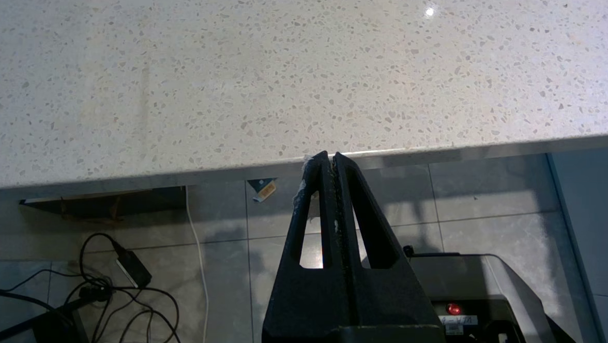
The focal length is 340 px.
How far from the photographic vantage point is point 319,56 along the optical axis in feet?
0.85

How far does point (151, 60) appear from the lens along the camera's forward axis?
260mm

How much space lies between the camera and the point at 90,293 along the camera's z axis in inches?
38.87

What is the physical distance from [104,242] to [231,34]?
1.04 m

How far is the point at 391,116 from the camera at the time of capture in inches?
9.76

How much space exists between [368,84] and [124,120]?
18.4 centimetres

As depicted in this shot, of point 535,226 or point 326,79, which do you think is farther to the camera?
point 535,226

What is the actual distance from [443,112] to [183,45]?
20.5 cm

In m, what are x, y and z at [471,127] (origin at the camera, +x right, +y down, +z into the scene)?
(0.122, -0.032, 0.246)

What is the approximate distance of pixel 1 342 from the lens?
925 mm

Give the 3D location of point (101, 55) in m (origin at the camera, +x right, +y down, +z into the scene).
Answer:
(-0.159, -0.091, 0.262)

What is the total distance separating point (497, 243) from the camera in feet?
3.42

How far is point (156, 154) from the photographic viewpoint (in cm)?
24.0

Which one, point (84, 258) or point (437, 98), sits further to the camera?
point (84, 258)

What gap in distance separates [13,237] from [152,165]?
2.891 feet

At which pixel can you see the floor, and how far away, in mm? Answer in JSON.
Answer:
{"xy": [123, 280], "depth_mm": 1029}

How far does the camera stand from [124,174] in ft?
0.78
